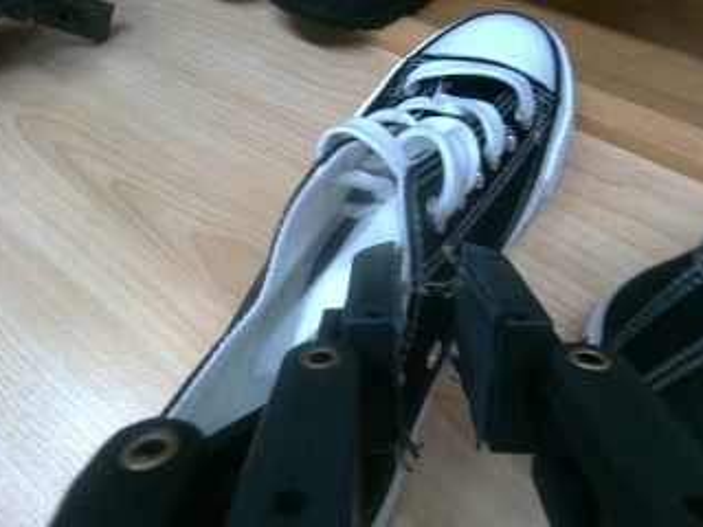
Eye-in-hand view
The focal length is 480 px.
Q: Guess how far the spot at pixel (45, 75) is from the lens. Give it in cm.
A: From the viewpoint of this photo, the spot at pixel (45, 75) is 29.6 cm away.
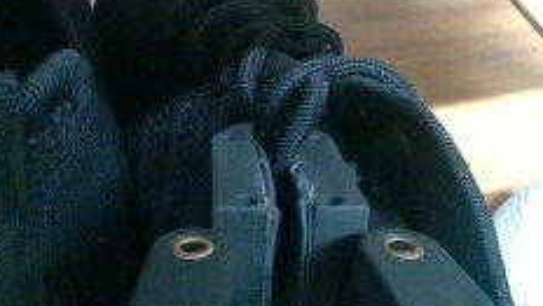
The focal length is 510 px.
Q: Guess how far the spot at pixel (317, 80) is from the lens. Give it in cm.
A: From the viewpoint of this photo, the spot at pixel (317, 80) is 10.5 cm away.
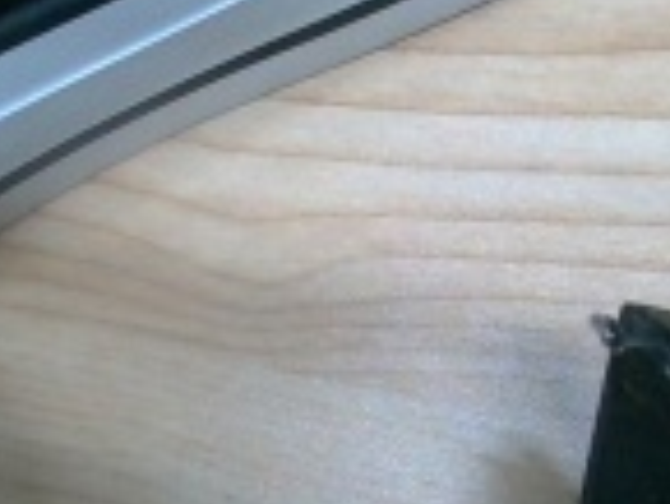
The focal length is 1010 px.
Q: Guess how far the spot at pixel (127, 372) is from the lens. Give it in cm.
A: From the viewpoint of this photo, the spot at pixel (127, 372) is 11.0 cm away.
